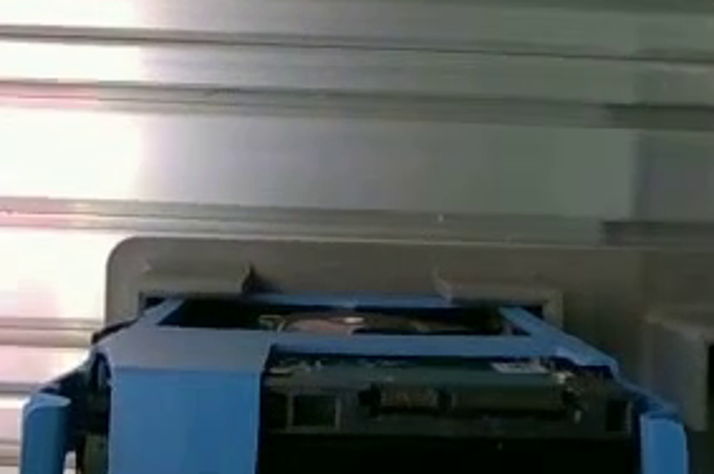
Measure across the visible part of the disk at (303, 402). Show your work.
Physical span ≈ 11.3 cm
Opposite edges: (36, 392), (679, 418)
Span in the image = √((679 − 36)² + (418 − 392)²) = 644 px
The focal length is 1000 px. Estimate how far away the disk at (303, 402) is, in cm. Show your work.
Depth = focal length × physical span / span in the image = 1000 × 11.3 / 644 = 17.5 cm
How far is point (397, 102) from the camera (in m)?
0.336
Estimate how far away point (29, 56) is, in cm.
33.4
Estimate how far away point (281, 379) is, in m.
0.183
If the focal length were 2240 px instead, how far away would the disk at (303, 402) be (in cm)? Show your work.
Depth = focal length × physical span / span in the image = 2240 × 11.3 / 644 = 39.3 cm
